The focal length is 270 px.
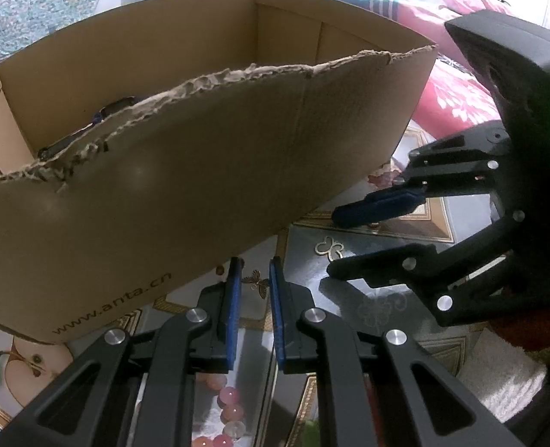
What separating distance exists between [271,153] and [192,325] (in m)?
0.07

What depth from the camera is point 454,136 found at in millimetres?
142

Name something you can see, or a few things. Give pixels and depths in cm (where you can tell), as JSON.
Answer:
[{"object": "white fluffy towel", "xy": [513, 379]}, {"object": "brown cardboard box", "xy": [211, 185], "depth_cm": 9.1}, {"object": "patterned tablecloth", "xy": [345, 314]}]

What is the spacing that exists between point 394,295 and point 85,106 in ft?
1.03

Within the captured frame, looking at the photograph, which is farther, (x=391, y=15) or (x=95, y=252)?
(x=391, y=15)

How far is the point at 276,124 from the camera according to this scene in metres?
0.09

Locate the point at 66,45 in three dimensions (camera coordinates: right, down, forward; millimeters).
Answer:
(-188, -158, 141)

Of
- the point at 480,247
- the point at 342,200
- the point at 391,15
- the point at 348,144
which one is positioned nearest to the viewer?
the point at 480,247

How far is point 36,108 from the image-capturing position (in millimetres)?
158

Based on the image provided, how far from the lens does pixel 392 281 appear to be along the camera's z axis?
0.404 feet

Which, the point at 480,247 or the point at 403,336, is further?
the point at 480,247

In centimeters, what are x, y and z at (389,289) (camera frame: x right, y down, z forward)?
(7.3, 4.3, 15.3)

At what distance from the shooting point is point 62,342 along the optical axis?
103 mm

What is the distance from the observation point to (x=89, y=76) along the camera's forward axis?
17.9 cm

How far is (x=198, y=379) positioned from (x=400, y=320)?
119 mm

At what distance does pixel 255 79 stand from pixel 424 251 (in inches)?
4.16

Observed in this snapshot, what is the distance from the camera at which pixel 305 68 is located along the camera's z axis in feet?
0.25

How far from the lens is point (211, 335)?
0.08m
